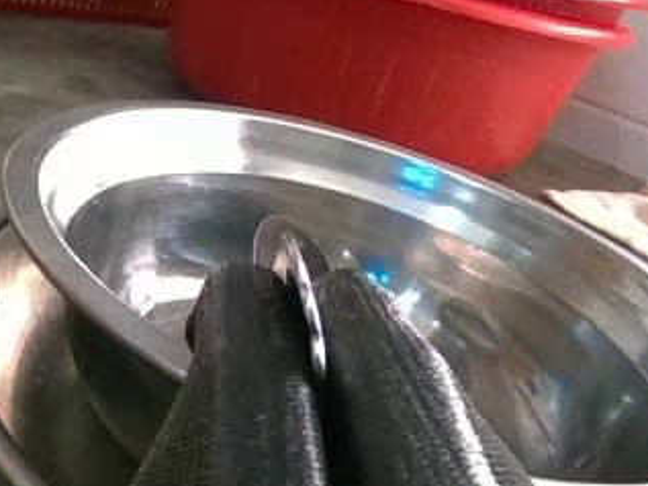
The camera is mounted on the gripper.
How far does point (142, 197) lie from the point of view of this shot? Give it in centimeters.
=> Approx. 19.9 centimeters.
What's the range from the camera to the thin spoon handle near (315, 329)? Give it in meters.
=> Approx. 0.081 meters.
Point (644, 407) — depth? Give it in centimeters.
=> Approx. 18.8 centimeters.
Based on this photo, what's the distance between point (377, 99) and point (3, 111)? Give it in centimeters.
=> Approx. 16.9 centimeters.
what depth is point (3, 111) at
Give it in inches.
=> Approx. 13.5 inches.
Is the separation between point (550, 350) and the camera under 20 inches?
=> Yep.
